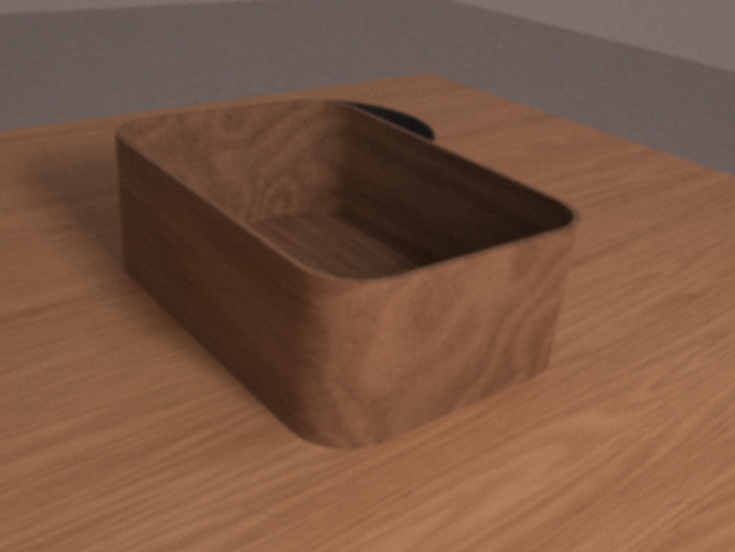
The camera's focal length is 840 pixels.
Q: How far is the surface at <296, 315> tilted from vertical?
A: Approx. 0 deg.
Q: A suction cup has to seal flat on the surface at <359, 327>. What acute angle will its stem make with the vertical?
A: Approx. 90 deg.
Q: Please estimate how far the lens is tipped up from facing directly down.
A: Approx. 63 deg.
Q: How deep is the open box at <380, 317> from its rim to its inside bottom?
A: Approx. 5.3 cm.
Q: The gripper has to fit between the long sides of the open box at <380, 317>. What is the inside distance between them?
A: Approx. 10.4 cm.
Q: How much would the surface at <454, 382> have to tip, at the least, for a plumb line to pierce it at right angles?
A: Approx. 90 deg.
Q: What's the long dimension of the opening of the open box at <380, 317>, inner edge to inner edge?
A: Approx. 15.2 cm.
